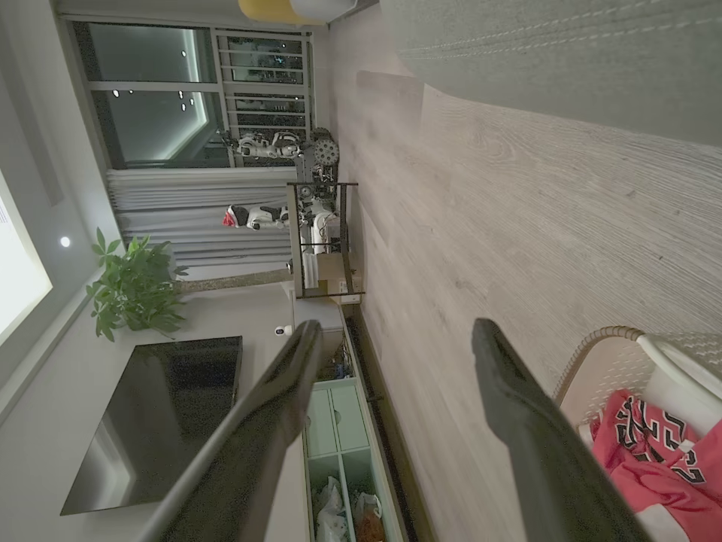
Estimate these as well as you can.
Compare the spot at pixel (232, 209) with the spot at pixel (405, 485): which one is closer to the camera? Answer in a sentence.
I'd say the spot at pixel (405, 485).
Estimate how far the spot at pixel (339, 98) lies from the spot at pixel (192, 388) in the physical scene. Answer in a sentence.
They're about 2.36 m apart.
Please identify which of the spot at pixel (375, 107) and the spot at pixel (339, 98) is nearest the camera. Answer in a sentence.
The nearer one is the spot at pixel (375, 107).
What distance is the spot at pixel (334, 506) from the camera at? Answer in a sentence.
That's 1.59 m.
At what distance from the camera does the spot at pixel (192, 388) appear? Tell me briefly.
Roughly 2.65 m.
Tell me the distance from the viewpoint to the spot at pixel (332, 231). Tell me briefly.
Roughly 3.15 m.
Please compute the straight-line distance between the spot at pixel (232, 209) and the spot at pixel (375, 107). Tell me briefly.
Roughly 2.02 m in a straight line.
